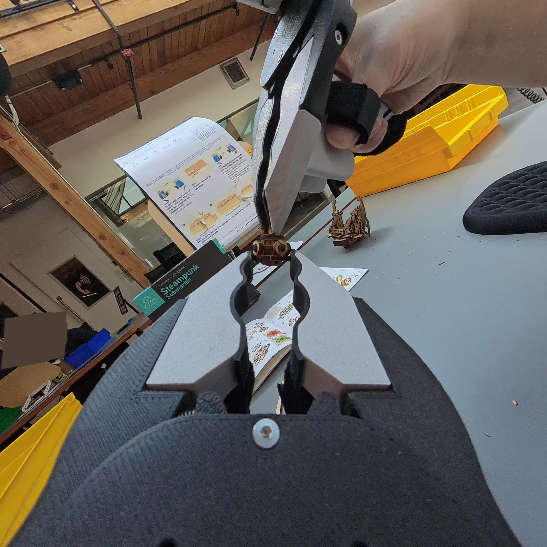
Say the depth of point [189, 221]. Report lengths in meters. ~0.582 meters
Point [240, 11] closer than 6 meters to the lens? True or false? true
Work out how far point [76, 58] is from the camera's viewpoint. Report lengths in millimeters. ~2696 millimeters
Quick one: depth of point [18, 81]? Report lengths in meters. ~2.531 meters
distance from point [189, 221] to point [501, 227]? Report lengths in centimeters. ~57.3 centimeters
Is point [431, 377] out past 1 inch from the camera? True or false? true
